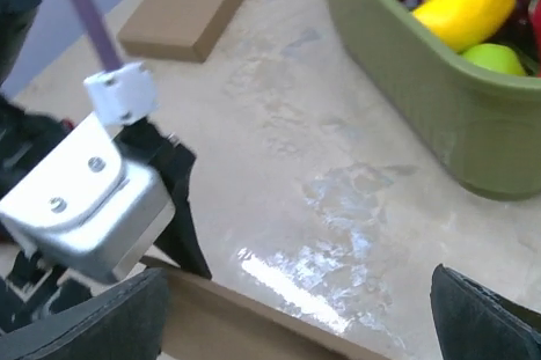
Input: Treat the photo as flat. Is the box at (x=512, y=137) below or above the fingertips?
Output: Above
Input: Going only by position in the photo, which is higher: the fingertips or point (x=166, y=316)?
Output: The fingertips
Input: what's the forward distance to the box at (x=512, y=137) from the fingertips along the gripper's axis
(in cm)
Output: Approx. 16.5 cm
